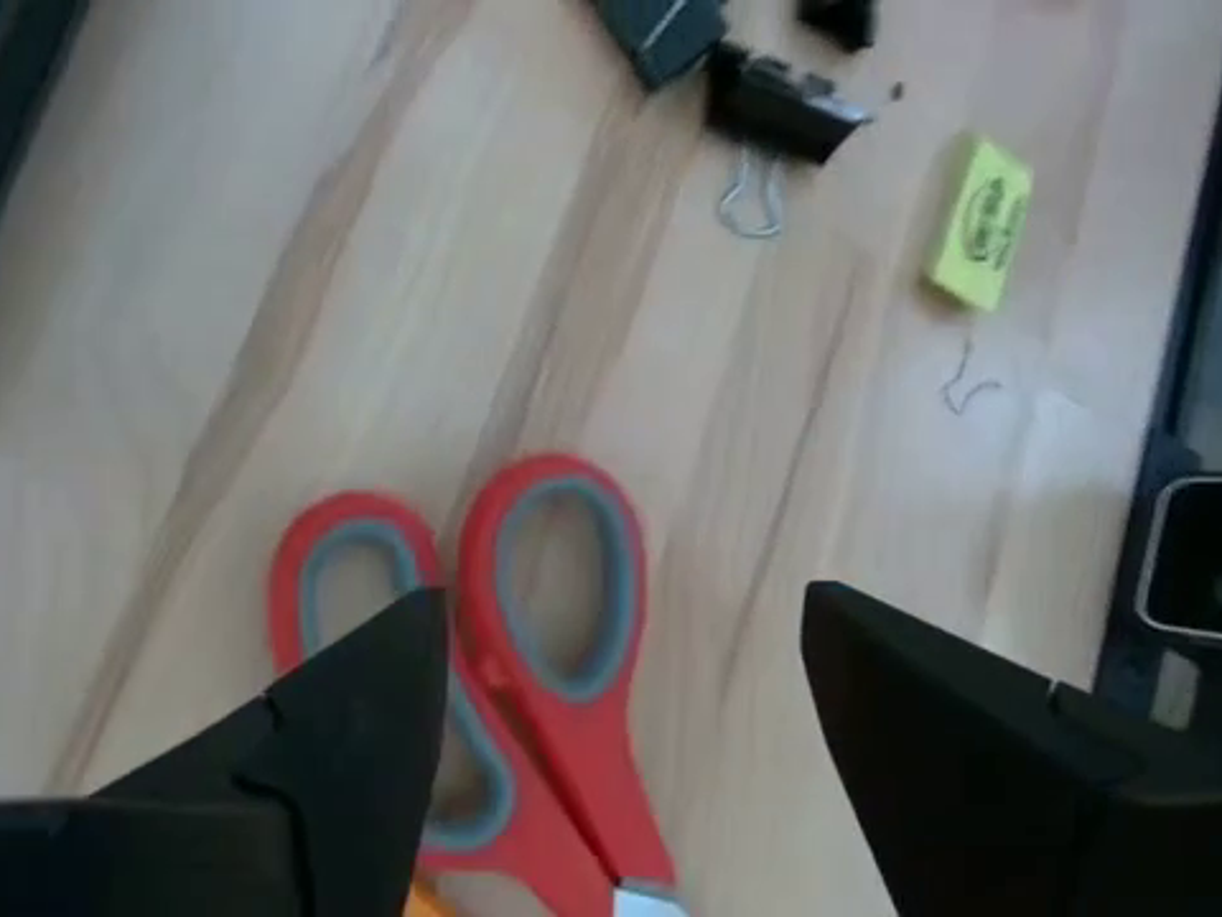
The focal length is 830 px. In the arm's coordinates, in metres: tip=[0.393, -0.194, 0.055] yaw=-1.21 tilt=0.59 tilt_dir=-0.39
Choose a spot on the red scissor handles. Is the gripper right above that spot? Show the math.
Red scissor handles: at (484, 635)
Where the gripper would land: (479, 584)
Gap right in the image ≈ 0.001 m
Gap up in the image ≈ -0.009 m
Image right, in the arm's axes = (cos(yaw), sin(yaw)) = (cos(-1.21), sin(-1.21)) = (0.353, -0.936)
Image up, in the arm's axes = (-sin(yaw), cos(yaw)) = (0.936, 0.353)
Move = gap right · image right + gap up · image up = 0.001 · (0.353, -0.936) + (-0.009) · (0.936, 0.353) = (-0.008, -0.004) m
Goal = tip + move = (0.393, -0.194) + (-0.008, -0.004) = (0.385, -0.198) m
Distance to move = √((-0.008)² + (-0.004)²) = 0.009 m
Lined up (within 0.02 m)? 0.009 < 0.02, so yes
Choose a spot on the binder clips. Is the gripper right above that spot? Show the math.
Binder clips: at (780, 103)
Where the gripper would land: (479, 584)
Gap right in the image ≈ 0.074 m
Gap up in the image ≈ 0.111 m
Image right, in the arm's axes = (cos(yaw), sin(yaw)) = (cos(-1.21), sin(-1.21)) = (0.353, -0.936)
Image up, in the arm's axes = (-sin(yaw), cos(yaw)) = (0.936, 0.353)
Move = gap right · image right + gap up · image up = 0.074 · (0.353, -0.936) + 0.111 · (0.936, 0.353) = (0.130, -0.030) m
Goal = tip + move = (0.393, -0.194) + (0.130, -0.030) = (0.523, -0.224) m
Distance to move = √(0.130² + (-0.030)²) = 0.133 m
Lined up (within 0.02 m)? 0.133 ≥ 0.02, so no
